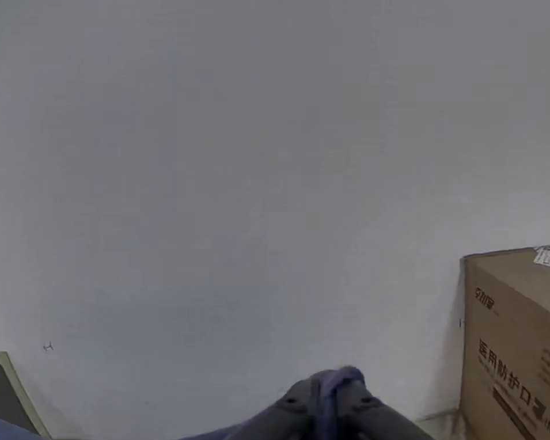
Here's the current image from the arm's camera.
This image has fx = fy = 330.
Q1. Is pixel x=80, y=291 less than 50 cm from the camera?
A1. No

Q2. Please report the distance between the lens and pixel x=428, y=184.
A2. 68.7 cm

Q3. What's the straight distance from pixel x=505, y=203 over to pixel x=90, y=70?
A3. 109.5 cm

